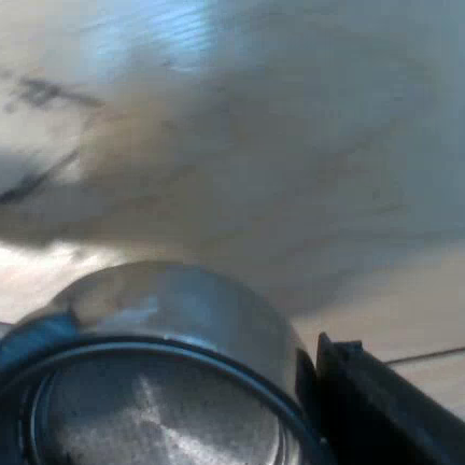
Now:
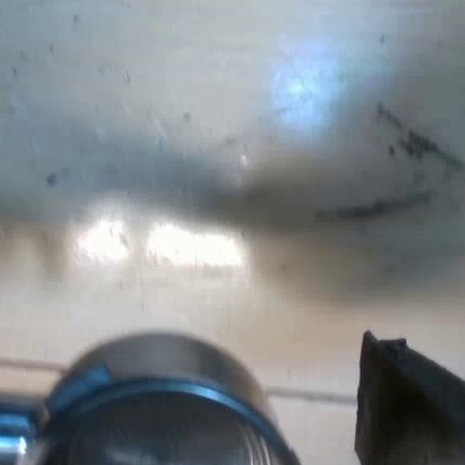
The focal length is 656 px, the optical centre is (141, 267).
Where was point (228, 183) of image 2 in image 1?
out of view
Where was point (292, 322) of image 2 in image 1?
out of view
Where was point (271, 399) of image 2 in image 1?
hidden
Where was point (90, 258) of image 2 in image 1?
out of view
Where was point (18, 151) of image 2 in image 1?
out of view
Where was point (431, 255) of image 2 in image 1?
[115, 225]
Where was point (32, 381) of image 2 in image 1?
out of view
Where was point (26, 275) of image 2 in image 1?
out of view
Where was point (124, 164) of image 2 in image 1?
out of view
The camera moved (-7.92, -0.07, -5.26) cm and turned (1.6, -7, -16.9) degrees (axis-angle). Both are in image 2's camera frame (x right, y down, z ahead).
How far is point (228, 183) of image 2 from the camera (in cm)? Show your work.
In image 1: out of view, so can't triangulate
Depth by eye ≈ 23.5 cm
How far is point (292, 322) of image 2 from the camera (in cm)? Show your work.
In image 1: out of view, so can't triangulate
Depth by eye ≈ 24.2 cm
